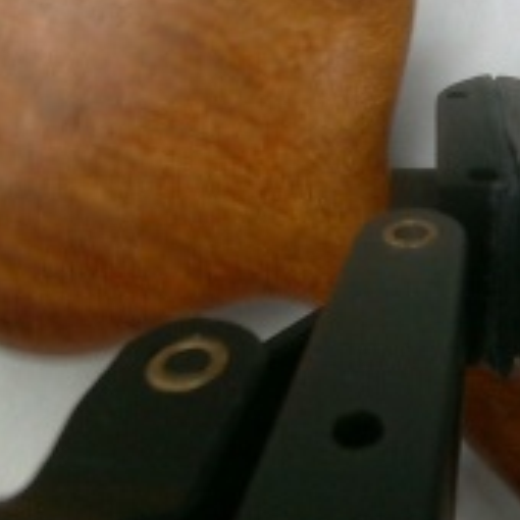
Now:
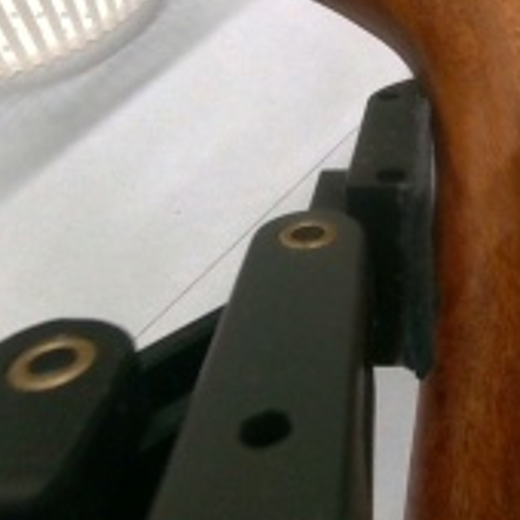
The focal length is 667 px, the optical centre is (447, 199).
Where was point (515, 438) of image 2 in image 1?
moved
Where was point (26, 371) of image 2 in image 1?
on the gripper
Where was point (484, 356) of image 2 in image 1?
moved
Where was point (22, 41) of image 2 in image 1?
out of view
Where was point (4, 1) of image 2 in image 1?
out of view
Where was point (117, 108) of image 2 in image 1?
out of view
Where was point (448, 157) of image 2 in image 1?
moved
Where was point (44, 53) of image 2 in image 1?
out of view
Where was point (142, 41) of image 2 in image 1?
out of view
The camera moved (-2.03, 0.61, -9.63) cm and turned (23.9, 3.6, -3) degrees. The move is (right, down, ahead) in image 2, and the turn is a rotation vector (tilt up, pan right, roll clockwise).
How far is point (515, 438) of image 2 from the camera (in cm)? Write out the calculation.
In image 1: it moved, so can't triangulate
Depth by eye ~ 8.0 cm
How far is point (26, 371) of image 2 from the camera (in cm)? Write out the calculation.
In image 1: it moves with the camera, so can't triangulate
Depth by eye ~ 5.7 cm
